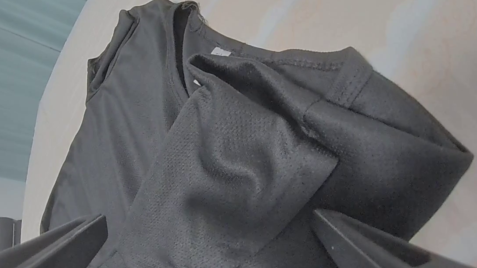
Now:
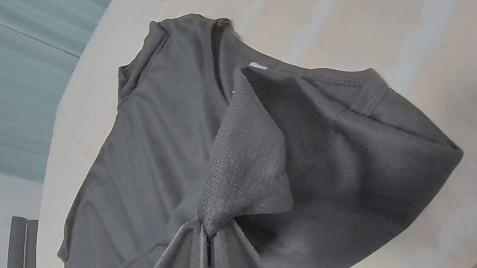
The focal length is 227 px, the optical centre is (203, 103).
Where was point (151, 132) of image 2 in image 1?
[114, 128]
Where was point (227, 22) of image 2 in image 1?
[193, 5]
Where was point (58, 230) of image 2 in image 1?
[35, 231]
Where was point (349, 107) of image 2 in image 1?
[325, 96]
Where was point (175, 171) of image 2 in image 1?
[135, 171]
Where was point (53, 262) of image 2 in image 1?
hidden
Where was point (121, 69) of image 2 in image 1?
[90, 62]
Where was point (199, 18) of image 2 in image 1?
[165, 2]
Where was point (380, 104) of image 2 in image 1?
[363, 92]
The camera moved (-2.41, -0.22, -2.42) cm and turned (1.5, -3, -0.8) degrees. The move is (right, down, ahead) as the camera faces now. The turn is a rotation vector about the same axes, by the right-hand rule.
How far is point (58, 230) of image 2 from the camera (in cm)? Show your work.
In image 1: (35, 231)
Lens distortion: too large to triangulate
Depth by eye ≈ 52.7 cm
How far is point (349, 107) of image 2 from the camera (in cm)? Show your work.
In image 1: (325, 96)
Lens distortion: too large to triangulate
Depth by eye ≈ 11.7 cm
